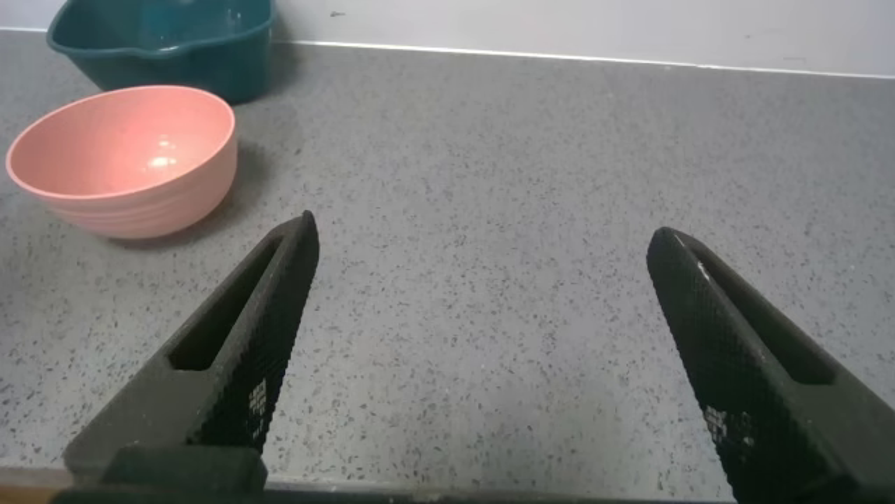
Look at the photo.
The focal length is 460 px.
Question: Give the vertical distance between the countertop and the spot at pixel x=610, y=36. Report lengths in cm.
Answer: 3.2cm.

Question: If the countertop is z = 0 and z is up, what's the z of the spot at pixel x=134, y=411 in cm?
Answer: 18.7cm.

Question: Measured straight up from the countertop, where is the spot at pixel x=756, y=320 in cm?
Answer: 18.2cm.

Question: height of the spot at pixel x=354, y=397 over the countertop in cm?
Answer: 0.0cm.

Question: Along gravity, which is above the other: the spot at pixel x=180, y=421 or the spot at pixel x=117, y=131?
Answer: The spot at pixel x=180, y=421.

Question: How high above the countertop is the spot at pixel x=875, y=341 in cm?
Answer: 0.0cm.

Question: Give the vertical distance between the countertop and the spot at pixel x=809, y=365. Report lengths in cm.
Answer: 18.5cm.

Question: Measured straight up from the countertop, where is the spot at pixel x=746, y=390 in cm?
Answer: 17.9cm.

